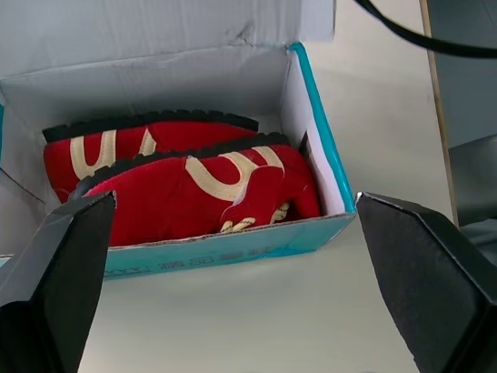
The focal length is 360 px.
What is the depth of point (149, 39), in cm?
23.2
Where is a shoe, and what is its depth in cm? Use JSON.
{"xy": [78, 148], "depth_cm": 24.8}
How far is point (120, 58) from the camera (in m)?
0.24
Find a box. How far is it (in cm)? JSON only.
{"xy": [73, 45], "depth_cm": 22.8}
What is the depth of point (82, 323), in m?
0.07
